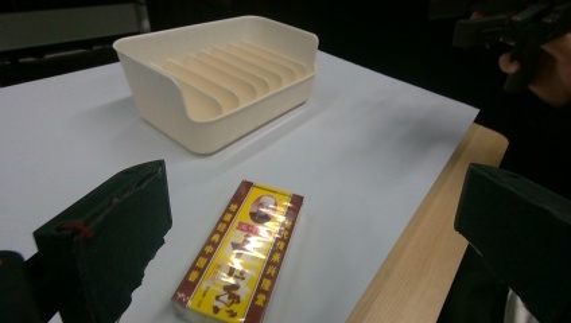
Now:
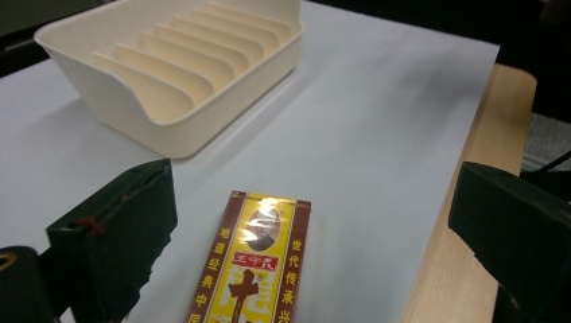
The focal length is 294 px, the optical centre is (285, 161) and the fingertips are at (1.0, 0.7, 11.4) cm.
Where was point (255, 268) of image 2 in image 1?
[253, 234]
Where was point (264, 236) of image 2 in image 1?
[263, 214]
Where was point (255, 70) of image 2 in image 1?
[273, 95]
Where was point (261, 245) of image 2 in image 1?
[260, 220]
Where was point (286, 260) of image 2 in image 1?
[278, 232]
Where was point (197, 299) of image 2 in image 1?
[205, 248]
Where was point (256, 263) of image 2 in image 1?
[254, 231]
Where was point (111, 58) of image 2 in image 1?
[162, 68]
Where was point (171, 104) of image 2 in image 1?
[205, 108]
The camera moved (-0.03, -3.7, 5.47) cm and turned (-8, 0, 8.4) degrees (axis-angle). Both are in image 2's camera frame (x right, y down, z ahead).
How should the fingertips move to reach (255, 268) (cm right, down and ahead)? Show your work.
In image 1: (253, 234)
Lens distortion: small
Corrected for the turn = (253, 234) rotated by (8, 0, -8.4) degrees = (262, 196)
Parallax in y = 196 - 268 = -72 px
Pixels from centre = 196 - 161 = 35 px
Depth = (focal length · move down - pixels from centre · move ahead) / parallax = (294 · (-3.7) - 35 · 5.47) / (-72) = (-1087.8 - 191.45) / (-72) = -1279.25 / (-72) = 17.8 cm
Right of the camera = (x - centre x) · depth / focal length = (255 - 285) · 17.8 / 294 = -1.8 cm
Down from the camera = (y - centre y) · depth / focal length = (268 - 161) · 17.8 / 294 = 6.5 cm
Offset = (right, down, depth) - fingertips = (-1.8, 6.5, 17.8) - (1.0, 0.7, 11.4) = (-2.8, 5.8, 6.4) cm
Between the fingers? no
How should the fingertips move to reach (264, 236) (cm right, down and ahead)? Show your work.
In image 1: (263, 214)
Lens distortion: small
Corrected for the turn = (263, 214) rotated by (8, 0, -8.4) degrees = (268, 175)
Parallax in y = 175 - 236 = -61 px
Pixels from centre = 175 - 161 = 14 px
Depth = (focal length · move down - pixels from centre · move ahead) / parallax = (294 · (-3.7) - 14 · 5.47) / (-61) = (-1087.8 - 76.58) / (-61) = -1164.38 / (-61) = 19.1 cm
Right of the camera = (x - centre x) · depth / focal length = (264 - 285) · 19.1 / 294 = -1.4 cm
Down from the camera = (y - centre y) · depth / focal length = (236 - 161) · 19.1 / 294 = 4.9 cm
Offset = (right, down, depth) - fingertips = (-1.4, 4.9, 19.1) - (1.0, 0.7, 11.4) = (-2.4, 4.2, 7.7) cm
Between the fingers? no
